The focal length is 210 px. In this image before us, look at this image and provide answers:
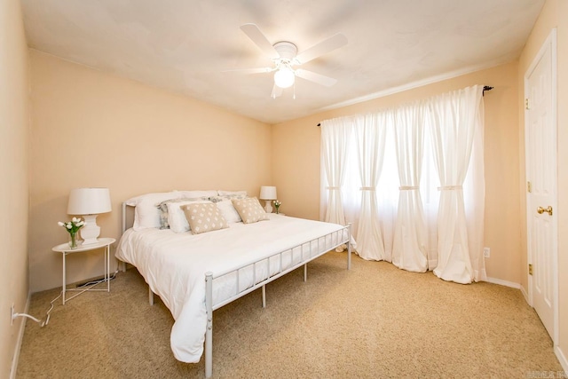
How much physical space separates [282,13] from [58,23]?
199 centimetres

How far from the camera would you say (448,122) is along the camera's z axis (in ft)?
8.98

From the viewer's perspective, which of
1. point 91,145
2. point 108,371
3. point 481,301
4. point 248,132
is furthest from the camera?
point 248,132

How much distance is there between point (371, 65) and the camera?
8.24 feet

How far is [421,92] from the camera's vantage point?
3010 mm

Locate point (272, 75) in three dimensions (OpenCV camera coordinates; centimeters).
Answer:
(-15, -146, 272)

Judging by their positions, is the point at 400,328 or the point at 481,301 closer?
the point at 400,328

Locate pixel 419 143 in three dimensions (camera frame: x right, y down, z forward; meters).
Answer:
(1.87, -0.64, 2.95)

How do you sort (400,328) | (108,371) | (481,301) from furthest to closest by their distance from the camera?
(481,301) → (400,328) → (108,371)

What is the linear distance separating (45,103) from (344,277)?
399 centimetres

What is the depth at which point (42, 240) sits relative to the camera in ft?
7.67

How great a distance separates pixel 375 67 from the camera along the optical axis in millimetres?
2572

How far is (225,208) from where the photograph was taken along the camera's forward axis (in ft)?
10.3

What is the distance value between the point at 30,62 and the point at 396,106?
442 cm

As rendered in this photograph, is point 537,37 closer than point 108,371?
No

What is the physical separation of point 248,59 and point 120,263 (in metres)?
3.06

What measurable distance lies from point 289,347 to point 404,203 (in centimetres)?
245

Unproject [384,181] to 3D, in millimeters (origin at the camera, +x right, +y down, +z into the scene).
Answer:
(1572, -125, 3330)

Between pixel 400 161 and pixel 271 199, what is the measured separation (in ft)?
8.01

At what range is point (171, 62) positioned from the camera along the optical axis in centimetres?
246

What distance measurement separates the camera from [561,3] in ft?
4.73

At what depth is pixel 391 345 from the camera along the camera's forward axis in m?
1.59

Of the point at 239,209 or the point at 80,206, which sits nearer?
the point at 80,206
